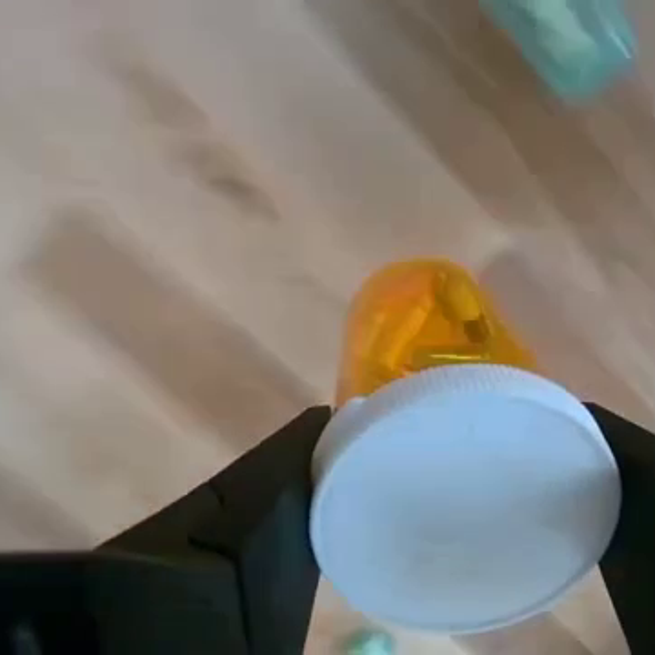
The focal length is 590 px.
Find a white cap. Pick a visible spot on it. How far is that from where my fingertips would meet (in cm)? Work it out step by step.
Where the fingertips would meet: at (462, 428), depth ≈ 10.9 cm
White cap: at (466, 506), depth ≈ 7.9 cm
Forward = object depth − fingertip depth = 7.9 − 10.9 = -3.0 cm
Right of the fingertips ≈ -0.2 cm
Down from the fingertips ≈ 0.5 cm
Distance = √(forward² + right² + down²) = √((-3.0)² + (-0.2)² + 0.5²) = 3.0 cm
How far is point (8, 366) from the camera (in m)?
0.22
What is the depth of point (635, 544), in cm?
8.0
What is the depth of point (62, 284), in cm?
20.4
